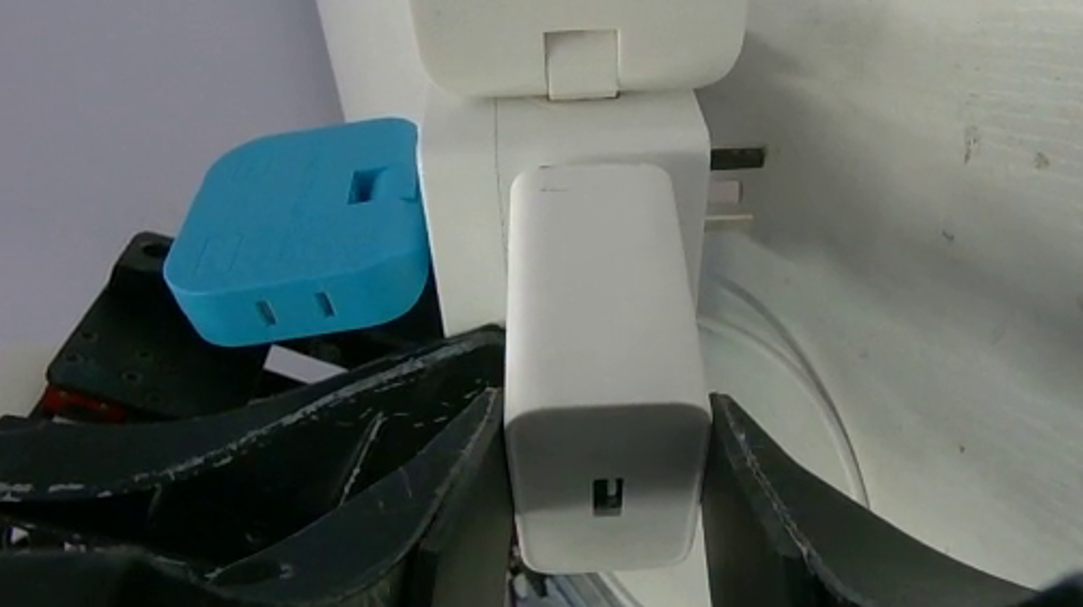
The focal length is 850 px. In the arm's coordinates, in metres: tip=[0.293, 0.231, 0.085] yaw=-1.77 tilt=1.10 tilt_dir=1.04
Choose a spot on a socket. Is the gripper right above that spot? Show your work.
Socket: at (560, 134)
Going straight down, the gripper lands at: (931, 297)
Offset right in the image ≈ -0.040 m
Offset up in the image ≈ 0.035 m
Image right, in the arm's axes = (cos(yaw), sin(yaw)) = (cos(-1.77), sin(-1.77)) = (-0.198, -0.980)
Image up, in the arm's axes = (-sin(yaw), cos(yaw)) = (0.980, -0.198)
Move = offset right · image right + offset up · image up = -0.040 · (-0.198, -0.980) + 0.035 · (0.980, -0.198) = (0.042, 0.032) m
Target = tip + move = (0.293, 0.231) + (0.042, 0.032) = (0.335, 0.263) m
Length of the move = √(0.042² + 0.032²) = 0.053 m
Lined up (within 0.02 m)? 0.053 ≥ 0.02, so no
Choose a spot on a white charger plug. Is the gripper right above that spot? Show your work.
White charger plug: at (601, 362)
Going straight down, the gripper lands at: (931, 297)
Offset right in the image ≈ 0.010 m (measured parallel to the ground, though from here the point appears left of the landing spot)
Offset up in the image ≈ 0.019 m (measured parallel to the ground, though from here the point appears below the landing spot)
Image right, in the arm's axes = (cos(yaw), sin(yaw)) = (cos(-1.77), sin(-1.77)) = (-0.198, -0.980)
Image up, in the arm's axes = (-sin(yaw), cos(yaw)) = (0.980, -0.198)
Move = offset right · image right + offset up · image up = 0.010 · (-0.198, -0.980) + 0.019 · (0.980, -0.198) = (0.017, -0.014) m
Target = tip + move = (0.293, 0.231) + (0.017, -0.014) = (0.310, 0.217) m
Length of the move = √(0.017² + (-0.014)²) = 0.022 m
Lined up (within 0.02 m)? 0.022 ≥ 0.02, so no
